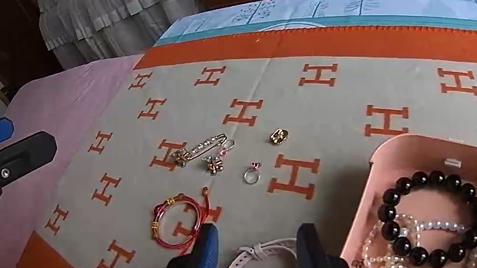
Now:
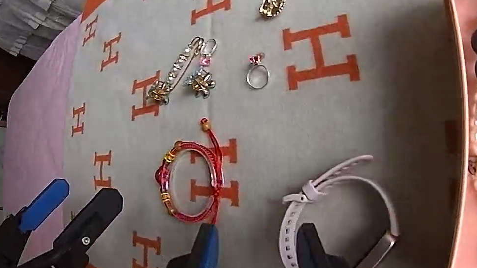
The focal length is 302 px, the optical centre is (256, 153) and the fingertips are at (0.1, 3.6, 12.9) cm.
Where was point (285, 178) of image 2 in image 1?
[243, 239]
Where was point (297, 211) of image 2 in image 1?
[244, 260]
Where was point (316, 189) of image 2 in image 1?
[262, 248]
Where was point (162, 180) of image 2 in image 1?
[157, 214]
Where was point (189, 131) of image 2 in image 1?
[192, 191]
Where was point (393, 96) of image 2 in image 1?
[326, 214]
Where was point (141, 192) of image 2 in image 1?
[134, 216]
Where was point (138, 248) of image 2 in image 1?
[111, 253]
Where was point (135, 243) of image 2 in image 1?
[109, 249]
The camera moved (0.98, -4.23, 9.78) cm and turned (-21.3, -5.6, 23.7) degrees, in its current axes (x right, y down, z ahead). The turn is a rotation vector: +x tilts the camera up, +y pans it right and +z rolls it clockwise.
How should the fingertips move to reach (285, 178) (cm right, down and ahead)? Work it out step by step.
In image 1: (243, 239)
Lens distortion: too large to triangulate
Depth ~ 17.9 cm
Right of the camera = (x - centre x) * depth / focal length = (285 - 256) * 17.9 / 302 = 1.7 cm
Down from the camera = (y - centre y) * depth / focal length = (178 - 153) * 17.9 / 302 = 1.5 cm
From the fingertips = (right, down, depth) - fingertips = (1.7, 1.5, 17.9) - (0.1, 3.6, 12.9) = (1.6, -2.1, 5.0) cm
Would closing now pinch that exact spot? no
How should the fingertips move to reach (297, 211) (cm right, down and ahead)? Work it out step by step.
In image 1: (244, 260)
Lens distortion: too large to triangulate
Depth ~ 16.4 cm
Right of the camera = (x - centre x) * depth / focal length = (297 - 256) * 16.4 / 302 = 2.2 cm
Down from the camera = (y - centre y) * depth / focal length = (211 - 153) * 16.4 / 302 = 3.1 cm
From the fingertips = (right, down, depth) - fingertips = (2.2, 3.1, 16.4) - (0.1, 3.6, 12.9) = (2.1, -0.5, 3.5) cm
Would closing now pinch that exact spot? no
